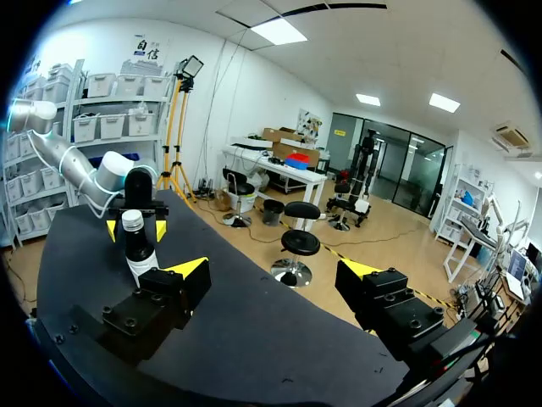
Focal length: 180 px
What is the depth value of pixel (x=251, y=332)? Round it.

0.3 meters

Compute the depth of pixel (x=318, y=254) in camera coordinates. Round it.

1.8 meters

For pixel (x=412, y=204) and pixel (x=410, y=94), which is farther from the camera?

pixel (x=412, y=204)

depth from camera for pixel (x=260, y=219)
Round it.

2.3 meters

